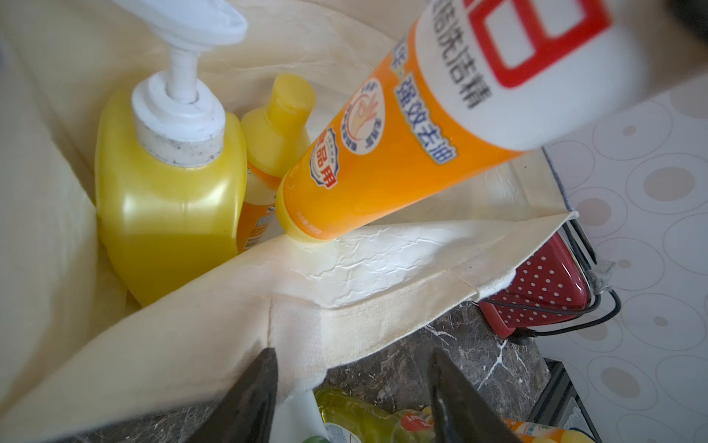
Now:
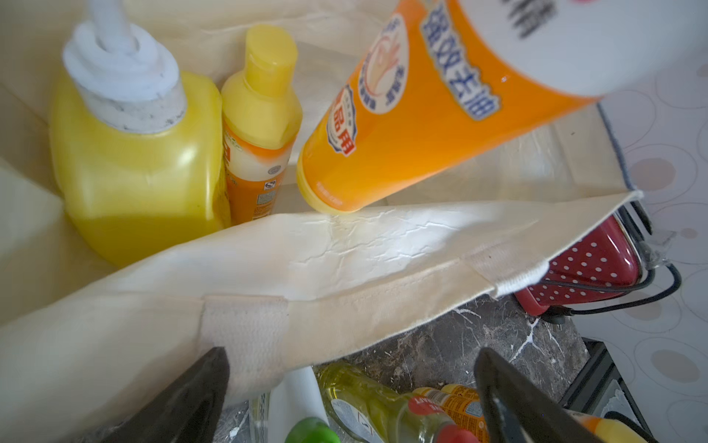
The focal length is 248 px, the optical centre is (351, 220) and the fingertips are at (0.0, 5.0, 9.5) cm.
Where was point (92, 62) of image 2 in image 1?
[160, 108]
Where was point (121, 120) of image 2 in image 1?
[173, 156]
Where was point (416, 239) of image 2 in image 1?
[410, 253]
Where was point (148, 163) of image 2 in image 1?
[186, 191]
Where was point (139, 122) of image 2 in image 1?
[188, 158]
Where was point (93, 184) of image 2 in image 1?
[131, 211]
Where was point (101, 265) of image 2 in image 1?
[112, 280]
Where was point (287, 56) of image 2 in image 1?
[307, 102]
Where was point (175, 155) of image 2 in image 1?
[210, 185]
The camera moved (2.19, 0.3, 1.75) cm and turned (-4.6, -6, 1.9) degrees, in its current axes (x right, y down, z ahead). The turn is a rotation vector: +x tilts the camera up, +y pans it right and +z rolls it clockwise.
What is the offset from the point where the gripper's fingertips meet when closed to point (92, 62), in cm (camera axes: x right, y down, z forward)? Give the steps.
In image 1: (160, 108)
Lens distortion: small
Without the rotation = (160, 108) rotated by (4.6, 6, -1.9) degrees = (189, 98)
Disparity in x = 189 - 92 = 97 px
Pixels from centre = 189 - 351 = -162 px
Depth = (focal length · move right - pixels from centre · move ahead) / disparity = (248 · 2.19 - (-162) · 1.75) / 97 = (543.12 - (-283.5)) / 97 = 826.62 / 97 = 8.5 cm
Right of the camera ≈ -8.9 cm
Down from the camera ≈ -5.1 cm
Offset = (right, down, depth) - fingertips = (-8.9, -5.1, 8.5) - (0.0, 5.0, 9.5) = (-8.9, -10.1, -1.0) cm
Would closing now pinch that exact spot? no
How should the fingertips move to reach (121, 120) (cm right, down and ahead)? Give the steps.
In image 1: (173, 156)
Lens distortion: small
Without the rotation = (173, 156) rotated by (4.6, 6, -1.9) degrees = (204, 145)
Disparity in x = 204 - 121 = 83 px
Pixels from centre = 204 - 351 = -147 px
Depth = (focal length · move right - pixels from centre · move ahead) / disparity = (248 · 2.19 - (-147) · 1.75) / 83 = (543.12 - (-257.25)) / 83 = 800.37 / 83 = 9.6 cm
Right of the camera ≈ -8.9 cm
Down from the camera ≈ -3.7 cm
Offset = (right, down, depth) - fingertips = (-8.9, -3.7, 9.6) - (0.0, 5.0, 9.5) = (-8.9, -8.7, 0.1) cm
Would closing now pinch that exact spot? no
